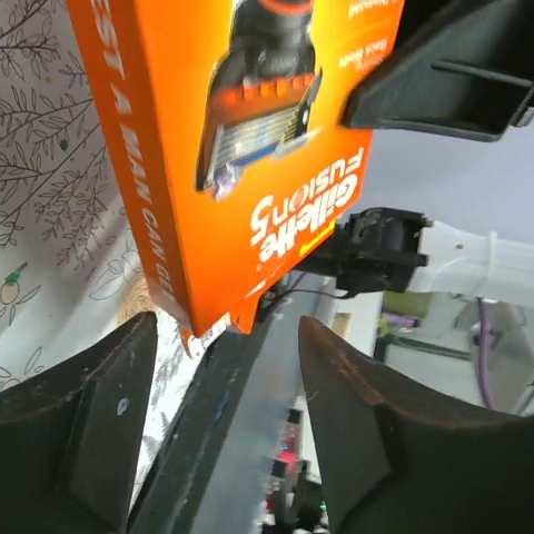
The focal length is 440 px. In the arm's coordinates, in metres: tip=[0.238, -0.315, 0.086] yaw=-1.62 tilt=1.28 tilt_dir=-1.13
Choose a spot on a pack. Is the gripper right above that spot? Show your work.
Pack: at (250, 134)
Spot straight below the gripper: (206, 320)
Gap right in the picture ≈ -0.008 m (measured in the arm's xy plane; from this camera angle, the point appears right of the landing spot)
Gap up in the picture ≈ 0.063 m
Picture right, in the arm's axes = (cos(yaw), sin(yaw)) = (cos(-1.62), sin(-1.62)) = (-0.049, -0.999)
Picture up, in the arm's axes = (-sin(yaw), cos(yaw)) = (0.999, -0.049)
Move = gap right * picture right + gap up * picture up = -0.008 * (-0.049, -0.999) + 0.063 * (0.999, -0.049) = (0.063, 0.005) m
Target = tip + move = (0.238, -0.315) + (0.063, 0.005) = (0.301, -0.310) m
Distance to move = sqrt(0.063^2 + 0.005^2) = 0.063 m
Lined up (within 0.02 m)? 0.063 >= 0.02, so no
